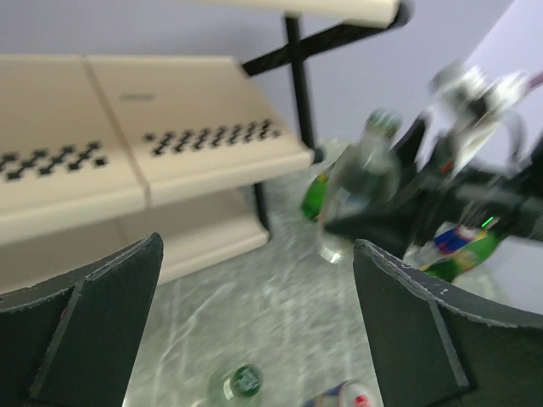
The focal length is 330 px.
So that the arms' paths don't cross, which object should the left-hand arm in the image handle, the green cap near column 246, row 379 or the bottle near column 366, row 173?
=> The green cap
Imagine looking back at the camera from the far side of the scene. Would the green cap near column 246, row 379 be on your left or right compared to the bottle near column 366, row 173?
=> Right
